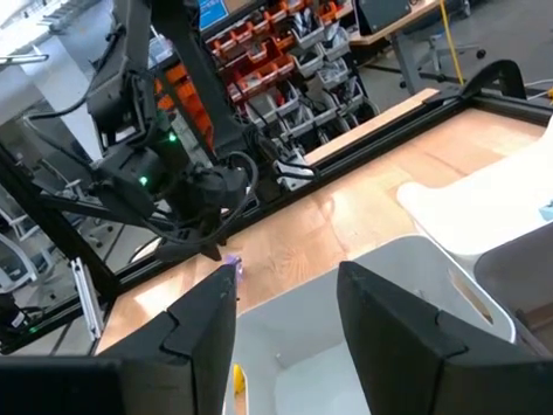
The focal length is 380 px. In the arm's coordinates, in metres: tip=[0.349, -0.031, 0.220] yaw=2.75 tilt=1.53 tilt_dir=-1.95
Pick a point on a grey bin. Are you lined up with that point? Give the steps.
Grey bin: at (426, 272)
Spot straight below the gripper: below the picture
Gap right in the picture ≈ 0.067 m
Gap up in the picture ≈ 0.184 m
Picture right, in the arm's axes = (cos(yaw), sin(yaw)) = (cos(2.75), sin(2.75)) = (-0.924, 0.382)
Picture up, in the arm's axes = (-sin(yaw), cos(yaw)) = (-0.382, -0.924)
Move = gap right * picture right + gap up * picture up = 0.067 * (-0.924, 0.382) + 0.184 * (-0.382, -0.924) = (-0.132, -0.144) m
New position = tip + move = (0.349, -0.031) + (-0.132, -0.144) = (0.217, -0.175) m
Length of the move = sqrt((-0.132)^2 + (-0.144)^2) = 0.195 m
Lined up (within 0.02 m)? 0.195 >= 0.02, so no
